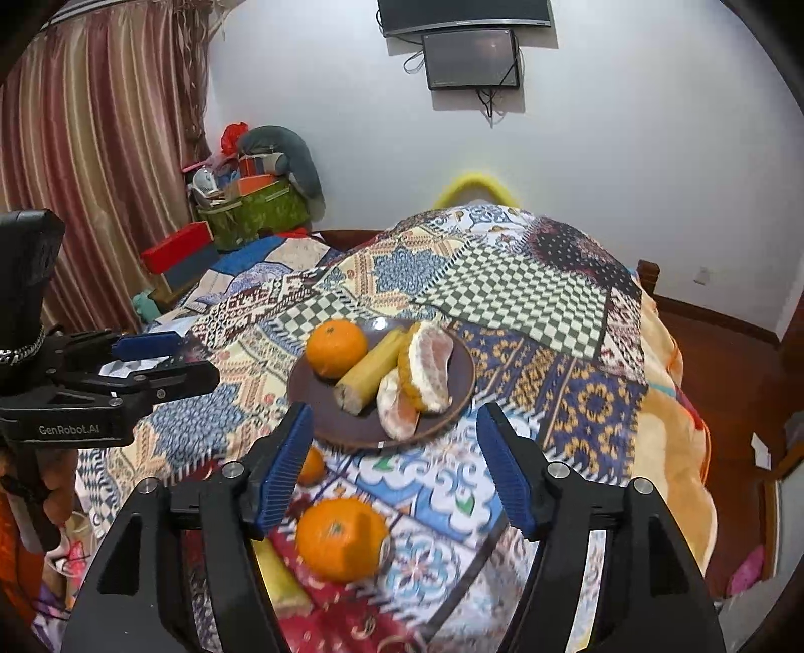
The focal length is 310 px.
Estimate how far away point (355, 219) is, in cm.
166.8
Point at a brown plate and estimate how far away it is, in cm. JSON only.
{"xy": [336, 427], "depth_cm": 26.7}
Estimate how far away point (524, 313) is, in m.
0.39
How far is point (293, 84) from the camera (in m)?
1.24
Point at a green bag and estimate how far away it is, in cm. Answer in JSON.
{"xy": [275, 207], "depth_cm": 148.9}
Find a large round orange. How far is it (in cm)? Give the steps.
Position in the image: (336, 343)
Edge pixels: (311, 367), (357, 326)
Span in the image = sqrt((357 - 311)^2 + (367 - 326)^2) = 62 px
Physical span ≈ 6.4 cm
Depth = focal length * physical span / span in the image = 310 * 6.4 / 62 = 32.0 cm
